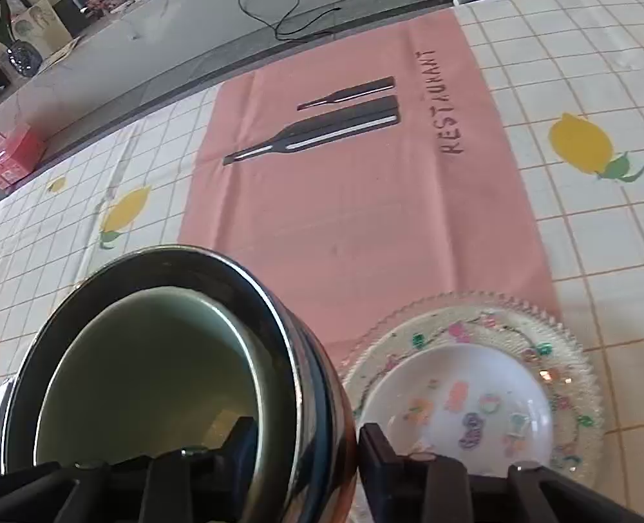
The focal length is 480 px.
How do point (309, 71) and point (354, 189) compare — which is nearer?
point (354, 189)

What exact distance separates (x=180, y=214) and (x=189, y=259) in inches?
12.68

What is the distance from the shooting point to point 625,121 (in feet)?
1.009

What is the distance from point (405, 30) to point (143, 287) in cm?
45.3

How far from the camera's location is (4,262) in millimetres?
564

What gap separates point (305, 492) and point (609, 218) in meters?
0.269

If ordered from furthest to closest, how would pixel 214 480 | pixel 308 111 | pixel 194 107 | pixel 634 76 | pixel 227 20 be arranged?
1. pixel 227 20
2. pixel 194 107
3. pixel 308 111
4. pixel 634 76
5. pixel 214 480

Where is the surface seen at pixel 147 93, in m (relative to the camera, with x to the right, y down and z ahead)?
(-0.653, -0.653, 1.681)

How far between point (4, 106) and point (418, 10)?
1756 mm

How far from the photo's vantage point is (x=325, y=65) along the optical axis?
49.6 cm

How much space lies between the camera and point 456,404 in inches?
9.04

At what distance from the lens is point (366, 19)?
4.468 feet

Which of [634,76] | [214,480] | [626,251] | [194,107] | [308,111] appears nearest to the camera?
[214,480]

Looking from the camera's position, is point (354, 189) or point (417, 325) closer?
point (417, 325)

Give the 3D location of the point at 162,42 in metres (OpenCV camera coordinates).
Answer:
(-0.587, -0.840, 1.625)

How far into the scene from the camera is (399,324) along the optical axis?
0.267 metres

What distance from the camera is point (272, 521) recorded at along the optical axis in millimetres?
92

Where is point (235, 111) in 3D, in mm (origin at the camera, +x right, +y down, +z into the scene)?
(-93, -165, 506)

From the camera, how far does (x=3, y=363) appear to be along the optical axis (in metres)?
0.438

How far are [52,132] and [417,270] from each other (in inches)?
83.69

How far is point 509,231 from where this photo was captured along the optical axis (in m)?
0.295

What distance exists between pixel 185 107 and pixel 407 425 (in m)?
0.486

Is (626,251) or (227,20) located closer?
(626,251)
